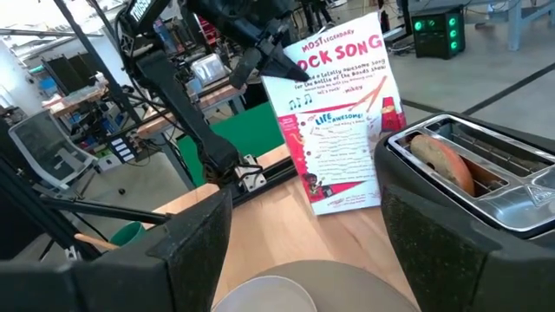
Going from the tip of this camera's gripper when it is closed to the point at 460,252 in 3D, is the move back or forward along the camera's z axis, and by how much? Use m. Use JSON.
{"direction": "back", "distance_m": 0.044}

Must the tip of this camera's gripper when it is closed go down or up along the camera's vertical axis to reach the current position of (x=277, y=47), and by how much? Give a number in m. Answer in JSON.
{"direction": "up", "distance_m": 0.173}

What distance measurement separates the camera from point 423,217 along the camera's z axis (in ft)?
0.258

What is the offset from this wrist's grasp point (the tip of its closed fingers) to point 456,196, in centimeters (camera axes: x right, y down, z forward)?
(15.9, 2.0, 15.4)

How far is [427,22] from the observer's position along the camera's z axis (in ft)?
10.015

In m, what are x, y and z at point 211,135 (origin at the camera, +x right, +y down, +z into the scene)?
(-0.149, -0.044, 0.633)

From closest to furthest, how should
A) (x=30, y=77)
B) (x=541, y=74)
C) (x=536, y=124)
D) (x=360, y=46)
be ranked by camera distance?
(x=360, y=46), (x=536, y=124), (x=541, y=74), (x=30, y=77)

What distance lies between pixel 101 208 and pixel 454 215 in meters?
0.684

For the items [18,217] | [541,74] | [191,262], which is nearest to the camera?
[191,262]

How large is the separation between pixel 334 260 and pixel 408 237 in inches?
16.15

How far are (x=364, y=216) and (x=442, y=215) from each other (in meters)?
0.467

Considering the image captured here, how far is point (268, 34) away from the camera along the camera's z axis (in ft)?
1.300

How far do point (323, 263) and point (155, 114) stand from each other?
5.925 ft

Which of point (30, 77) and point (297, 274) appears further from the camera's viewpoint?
point (30, 77)

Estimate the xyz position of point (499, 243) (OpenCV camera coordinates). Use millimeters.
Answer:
(49, 20, 62)

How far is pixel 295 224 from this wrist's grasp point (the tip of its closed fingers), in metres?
0.479

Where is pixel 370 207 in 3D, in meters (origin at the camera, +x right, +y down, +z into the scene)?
(0.177, 0.100, 0.533)

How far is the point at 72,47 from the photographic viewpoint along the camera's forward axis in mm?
4079

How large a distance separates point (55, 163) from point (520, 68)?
4208mm

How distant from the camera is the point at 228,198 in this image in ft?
0.332

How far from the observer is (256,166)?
0.742 metres

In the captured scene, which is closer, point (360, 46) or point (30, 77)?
point (360, 46)

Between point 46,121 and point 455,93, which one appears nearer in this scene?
point 455,93

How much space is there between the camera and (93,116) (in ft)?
6.025

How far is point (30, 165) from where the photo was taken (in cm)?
247.9

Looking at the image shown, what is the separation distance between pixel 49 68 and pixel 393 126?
497.0 cm

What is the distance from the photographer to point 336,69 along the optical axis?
42.8cm
